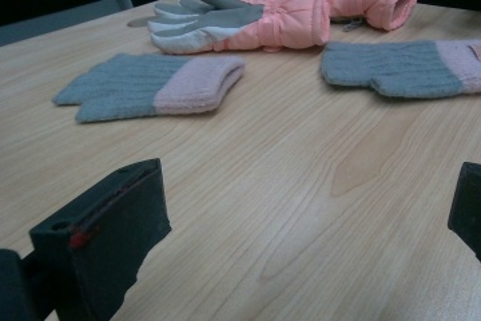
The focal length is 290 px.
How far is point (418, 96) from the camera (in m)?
0.22
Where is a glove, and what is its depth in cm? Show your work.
Position in the image: (147, 84)
Edge pixels: (61, 91), (239, 76)
Size in pixels = √((239 − 61)² + (91 − 76)²) = 179 px
True size ≈ 15.9 cm
Distance = focal length × true size / size in pixels = 290 × 15.9 / 179 = 25.8 cm
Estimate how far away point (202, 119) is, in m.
0.22
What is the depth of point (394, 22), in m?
0.33
